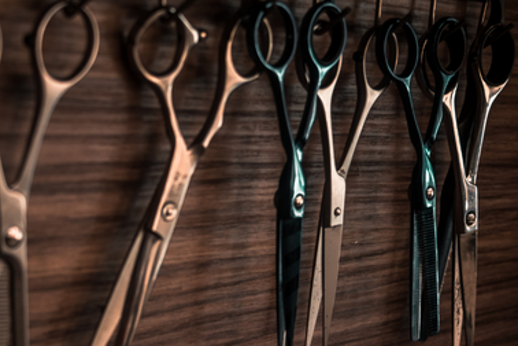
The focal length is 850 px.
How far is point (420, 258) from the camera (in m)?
0.43
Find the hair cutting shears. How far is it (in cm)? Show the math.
Pixel: (417, 186)
Opposite edges: (398, 18), (430, 331)
Apparent size = sqrt((430 - 398)^2 + (331 - 18)^2) = 315 px
Actual size ≈ 15.7 cm
Distance = focal length * actual size / apparent size = 850 * 15.7 / 315 = 42.4 cm
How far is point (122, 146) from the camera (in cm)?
38.4
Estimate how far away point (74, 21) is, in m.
0.37
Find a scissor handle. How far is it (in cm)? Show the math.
Pixel: (488, 85)
Opposite edges: (470, 179), (502, 24)
Apparent size = sqrt((502 - 470)^2 + (179 - 24)^2) = 158 px
Actual size ≈ 8.2 cm
Distance = focal length * actual size / apparent size = 850 * 8.2 / 158 = 44.1 cm
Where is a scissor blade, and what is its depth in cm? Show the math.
Pixel: (415, 283)
Opposite edges: (414, 210), (417, 339)
Apparent size = sqrt((417 - 414)^2 + (339 - 210)^2) = 129 px
Actual size ≈ 6.5 cm
Distance = focal length * actual size / apparent size = 850 * 6.5 / 129 = 42.8 cm
